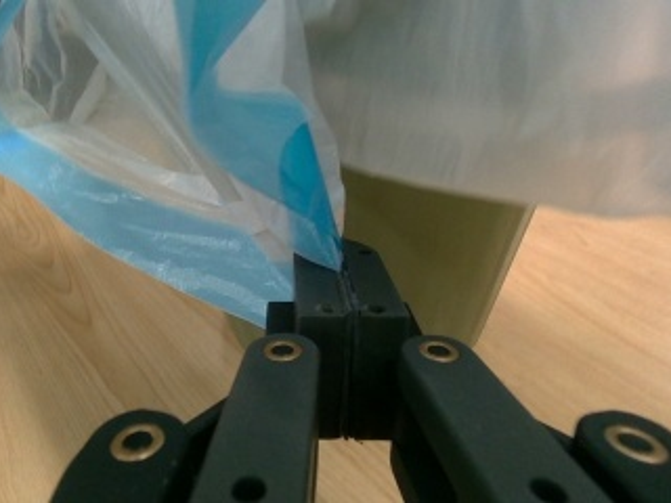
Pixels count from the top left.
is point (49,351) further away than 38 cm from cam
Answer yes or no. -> no
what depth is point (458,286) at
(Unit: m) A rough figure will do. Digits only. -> 0.20
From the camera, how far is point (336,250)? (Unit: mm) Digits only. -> 107
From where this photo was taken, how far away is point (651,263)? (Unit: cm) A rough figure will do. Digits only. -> 31
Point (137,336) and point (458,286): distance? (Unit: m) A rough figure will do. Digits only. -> 0.19
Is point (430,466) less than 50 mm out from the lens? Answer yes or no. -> no
